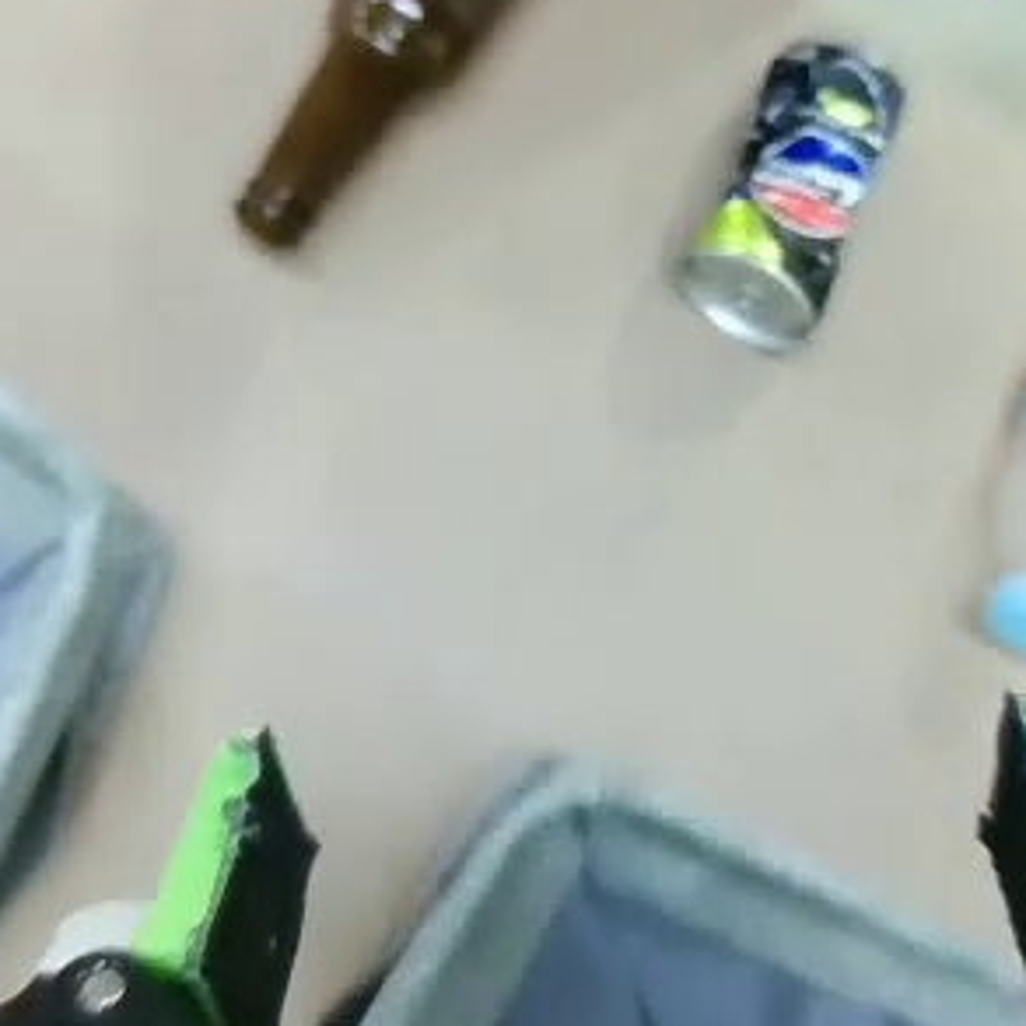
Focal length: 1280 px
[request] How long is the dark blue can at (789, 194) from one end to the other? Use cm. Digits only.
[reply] 11.2
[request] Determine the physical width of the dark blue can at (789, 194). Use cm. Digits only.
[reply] 4.4
